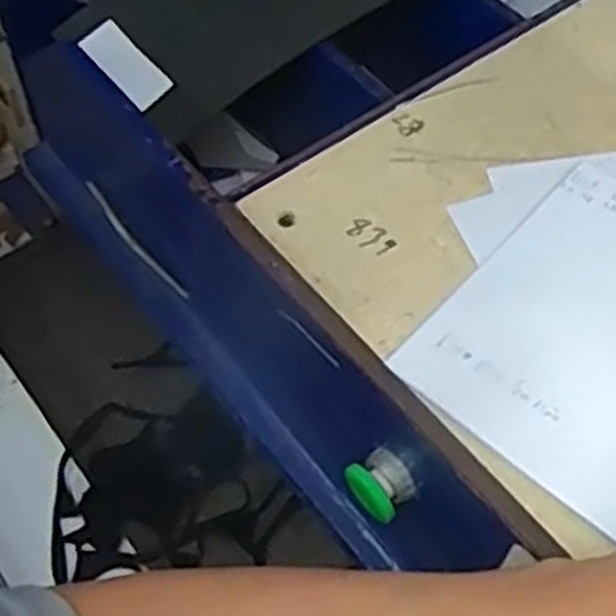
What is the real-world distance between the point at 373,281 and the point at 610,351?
0.14 m

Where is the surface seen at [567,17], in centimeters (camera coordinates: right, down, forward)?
(19.3, -21.6, 67.7)

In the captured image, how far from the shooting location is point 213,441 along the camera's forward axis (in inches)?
30.96

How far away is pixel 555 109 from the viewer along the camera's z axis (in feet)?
2.04

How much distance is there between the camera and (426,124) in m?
0.61

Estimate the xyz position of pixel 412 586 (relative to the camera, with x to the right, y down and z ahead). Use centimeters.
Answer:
(4.9, 12.9, 43.4)

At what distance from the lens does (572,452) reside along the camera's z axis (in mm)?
484

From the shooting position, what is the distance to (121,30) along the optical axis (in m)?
0.70

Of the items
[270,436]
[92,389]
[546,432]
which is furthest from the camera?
[92,389]

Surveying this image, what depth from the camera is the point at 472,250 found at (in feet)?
1.82

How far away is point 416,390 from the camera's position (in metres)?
0.51

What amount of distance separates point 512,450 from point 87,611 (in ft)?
0.74

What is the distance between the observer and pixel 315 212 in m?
0.57

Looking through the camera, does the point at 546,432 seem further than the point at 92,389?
No

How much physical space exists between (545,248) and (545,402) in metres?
0.10

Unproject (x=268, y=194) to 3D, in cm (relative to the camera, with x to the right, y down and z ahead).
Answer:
(-2.5, -7.1, 57.6)

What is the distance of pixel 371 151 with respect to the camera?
596 mm

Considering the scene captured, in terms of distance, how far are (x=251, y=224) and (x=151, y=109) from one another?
0.16 m

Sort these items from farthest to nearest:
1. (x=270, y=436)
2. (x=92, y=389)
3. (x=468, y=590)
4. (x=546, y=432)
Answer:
1. (x=92, y=389)
2. (x=270, y=436)
3. (x=546, y=432)
4. (x=468, y=590)

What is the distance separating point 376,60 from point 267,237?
232mm

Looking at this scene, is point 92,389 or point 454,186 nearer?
point 454,186

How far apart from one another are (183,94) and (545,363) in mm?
329

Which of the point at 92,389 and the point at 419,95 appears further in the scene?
the point at 92,389
